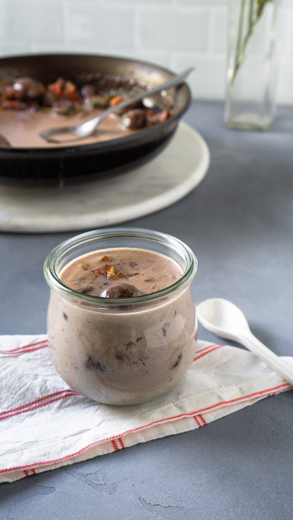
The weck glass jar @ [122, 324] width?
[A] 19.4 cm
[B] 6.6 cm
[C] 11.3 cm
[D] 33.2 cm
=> C
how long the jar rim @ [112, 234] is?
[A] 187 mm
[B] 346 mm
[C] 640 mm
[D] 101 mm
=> D
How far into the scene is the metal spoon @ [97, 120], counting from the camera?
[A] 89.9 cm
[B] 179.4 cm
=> A
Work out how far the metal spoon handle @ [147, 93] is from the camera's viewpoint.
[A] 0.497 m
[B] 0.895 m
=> B
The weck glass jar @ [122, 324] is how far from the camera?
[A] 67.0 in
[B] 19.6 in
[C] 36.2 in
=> B
